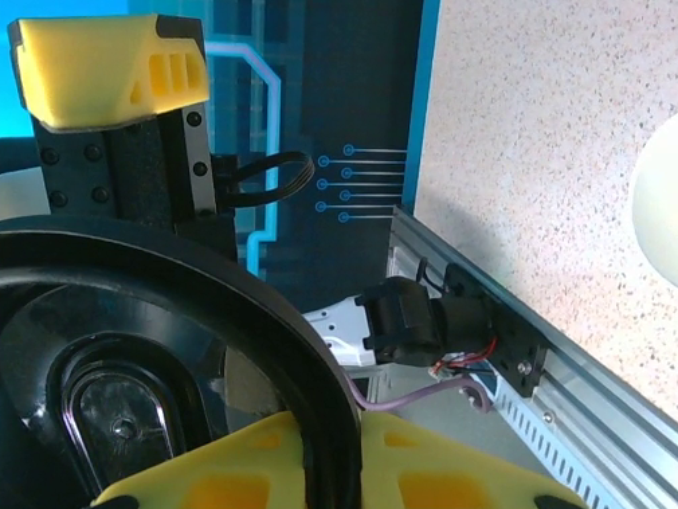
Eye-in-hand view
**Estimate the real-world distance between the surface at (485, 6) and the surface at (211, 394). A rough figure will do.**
Approx. 60 cm

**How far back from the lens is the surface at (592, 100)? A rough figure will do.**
Approx. 44 cm

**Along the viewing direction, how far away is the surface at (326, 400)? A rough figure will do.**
Approx. 8 cm

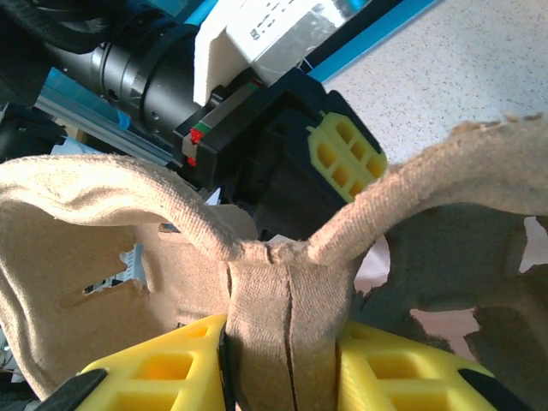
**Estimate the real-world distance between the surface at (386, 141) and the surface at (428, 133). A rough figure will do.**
Approx. 6 cm

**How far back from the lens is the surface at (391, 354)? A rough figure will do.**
Approx. 7 cm

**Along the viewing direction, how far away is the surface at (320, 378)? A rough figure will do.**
Approx. 7 cm

